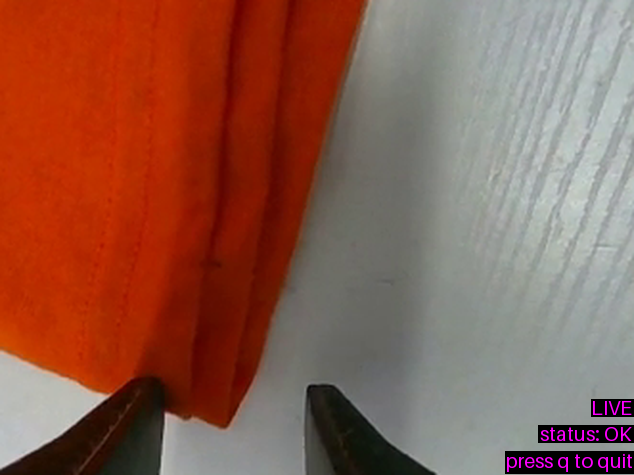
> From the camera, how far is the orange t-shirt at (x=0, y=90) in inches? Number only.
5.2
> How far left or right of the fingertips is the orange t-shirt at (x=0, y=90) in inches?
left: 1.6
